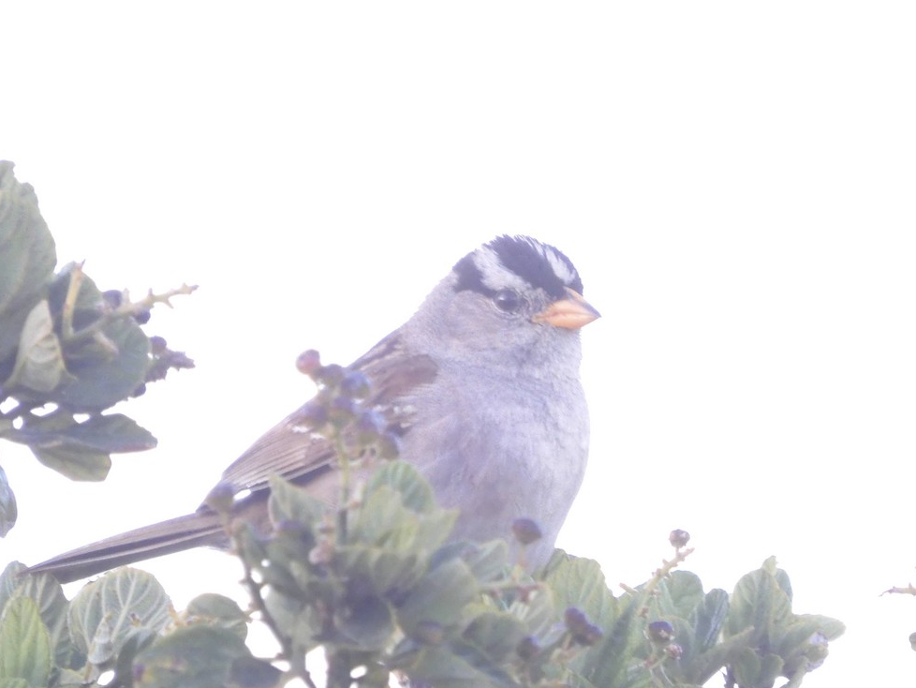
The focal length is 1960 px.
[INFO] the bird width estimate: 0.064 metres
